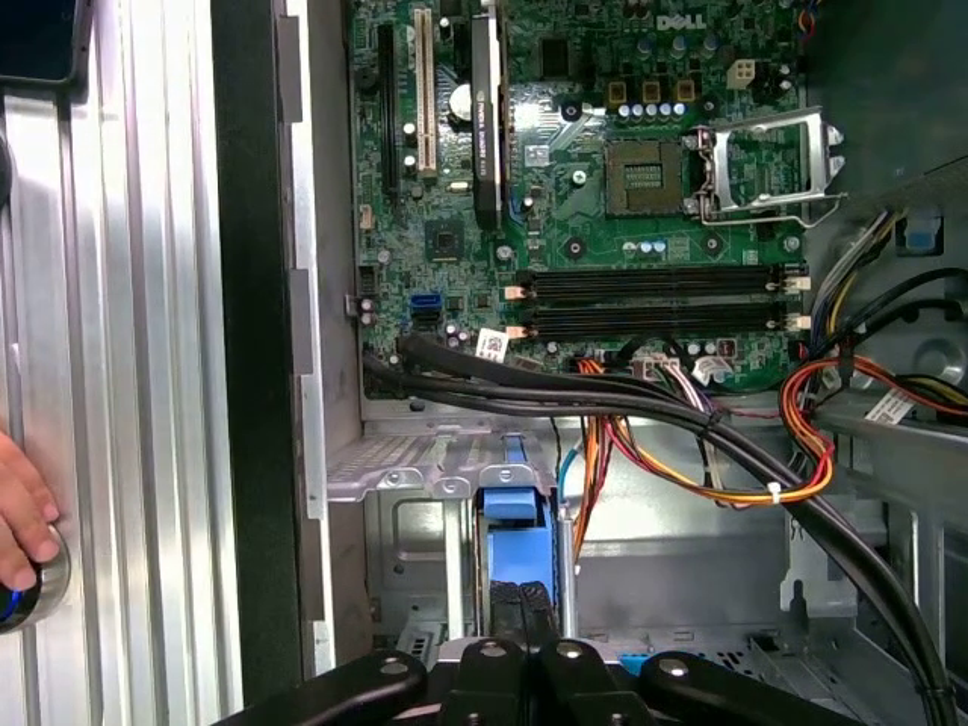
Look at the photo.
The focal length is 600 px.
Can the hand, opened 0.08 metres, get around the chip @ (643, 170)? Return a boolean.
True
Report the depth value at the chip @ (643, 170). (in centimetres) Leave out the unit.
32.4
